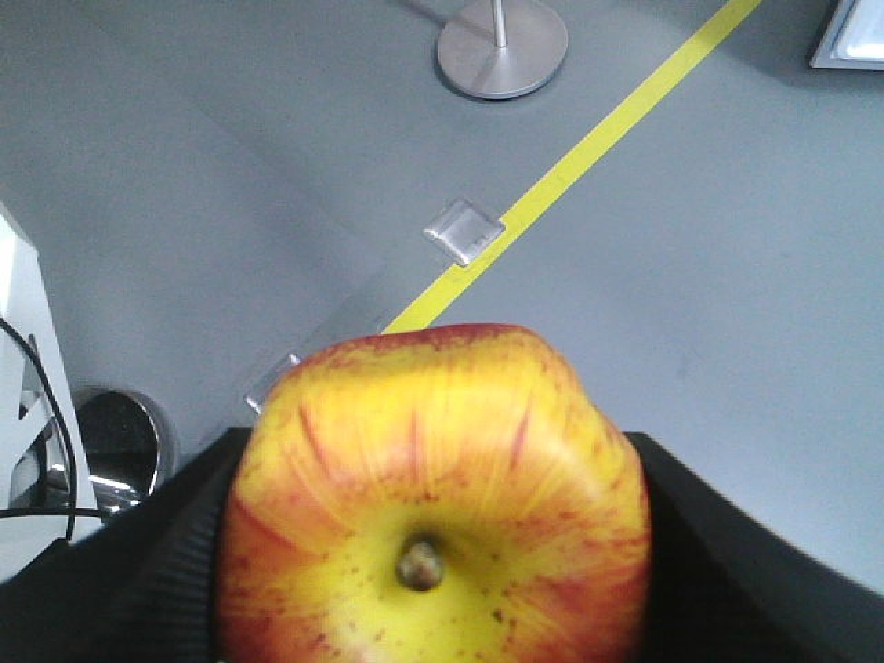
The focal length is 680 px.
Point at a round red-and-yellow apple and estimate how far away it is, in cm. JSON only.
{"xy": [437, 503], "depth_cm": 9.7}
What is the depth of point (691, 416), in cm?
110.0
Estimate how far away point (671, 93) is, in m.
1.389
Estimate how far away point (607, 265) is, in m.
1.234
